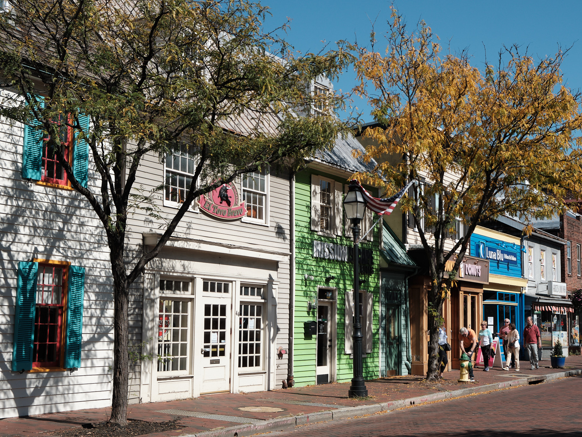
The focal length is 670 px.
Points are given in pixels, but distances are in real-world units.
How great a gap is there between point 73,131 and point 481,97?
11134 millimetres

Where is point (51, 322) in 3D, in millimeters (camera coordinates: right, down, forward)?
(-4219, 1833, 11817)

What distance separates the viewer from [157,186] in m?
12.6

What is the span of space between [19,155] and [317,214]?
902 centimetres

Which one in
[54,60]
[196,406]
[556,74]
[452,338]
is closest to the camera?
[54,60]

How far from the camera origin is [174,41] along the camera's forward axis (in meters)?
11.1

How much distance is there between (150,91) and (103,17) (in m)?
1.43

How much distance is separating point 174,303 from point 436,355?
26.4ft

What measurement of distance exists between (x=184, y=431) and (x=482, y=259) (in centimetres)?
1816

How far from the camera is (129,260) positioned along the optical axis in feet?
43.5

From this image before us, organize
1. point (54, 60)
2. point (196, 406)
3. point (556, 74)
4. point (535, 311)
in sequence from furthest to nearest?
point (535, 311), point (556, 74), point (196, 406), point (54, 60)

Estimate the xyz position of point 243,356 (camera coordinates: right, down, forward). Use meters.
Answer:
(-1.13, 3.30, 16.05)

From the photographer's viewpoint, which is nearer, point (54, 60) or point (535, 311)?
point (54, 60)

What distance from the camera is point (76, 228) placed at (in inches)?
485

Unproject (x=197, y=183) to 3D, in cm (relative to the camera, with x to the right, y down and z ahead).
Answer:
(-210, -79, 1514)

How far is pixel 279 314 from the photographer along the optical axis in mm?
17079

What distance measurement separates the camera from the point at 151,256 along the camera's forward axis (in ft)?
35.4

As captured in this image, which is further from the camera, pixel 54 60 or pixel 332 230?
pixel 332 230

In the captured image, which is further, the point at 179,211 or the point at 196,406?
the point at 196,406

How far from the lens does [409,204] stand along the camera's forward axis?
18069 mm

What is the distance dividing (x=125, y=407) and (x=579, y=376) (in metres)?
17.7

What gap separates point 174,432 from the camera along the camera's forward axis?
989 centimetres

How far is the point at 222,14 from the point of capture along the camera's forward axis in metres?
11.1
